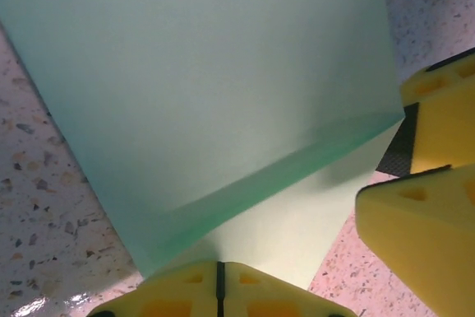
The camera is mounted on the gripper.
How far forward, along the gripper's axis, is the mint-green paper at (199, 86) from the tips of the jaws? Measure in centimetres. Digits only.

2.1

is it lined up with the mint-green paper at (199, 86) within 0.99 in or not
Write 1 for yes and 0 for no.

0

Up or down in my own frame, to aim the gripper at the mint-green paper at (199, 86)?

up

